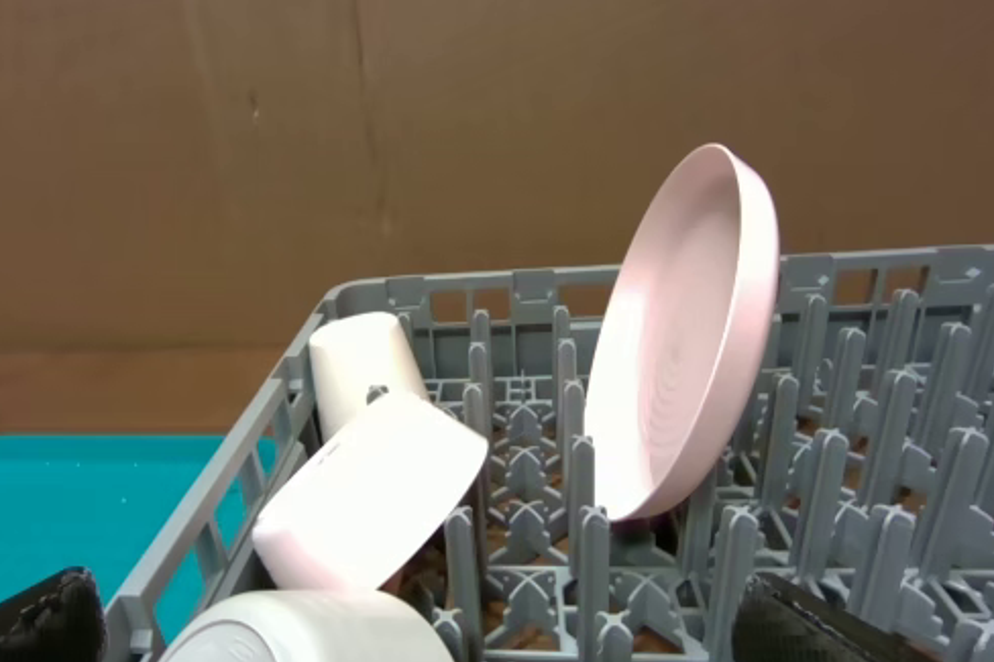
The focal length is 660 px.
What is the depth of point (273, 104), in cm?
56.7
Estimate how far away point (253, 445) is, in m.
0.320
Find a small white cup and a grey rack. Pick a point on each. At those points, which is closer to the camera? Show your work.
Small white cup: at (361, 353), depth ≈ 38.1 cm
Grey rack: at (895, 469), depth ≈ 33.5 cm
Comparison: 33.5 < 38.1
Closer: grey rack
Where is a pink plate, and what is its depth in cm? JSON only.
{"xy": [691, 306], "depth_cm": 34.2}
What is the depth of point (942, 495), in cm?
28.1
